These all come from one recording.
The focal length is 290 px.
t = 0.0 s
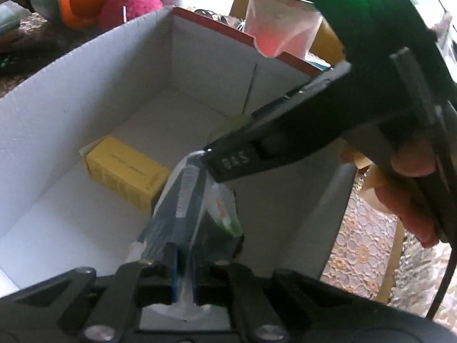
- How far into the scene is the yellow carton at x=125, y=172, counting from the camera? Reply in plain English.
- 227 mm or so.
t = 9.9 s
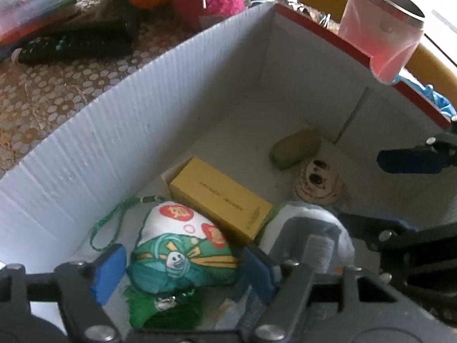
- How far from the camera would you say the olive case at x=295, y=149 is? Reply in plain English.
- Depth: 238 mm.
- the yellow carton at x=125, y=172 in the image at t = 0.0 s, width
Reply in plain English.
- About 40 mm.
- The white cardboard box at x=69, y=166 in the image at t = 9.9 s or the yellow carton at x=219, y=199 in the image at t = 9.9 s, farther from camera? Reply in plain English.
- I'd go with the yellow carton.
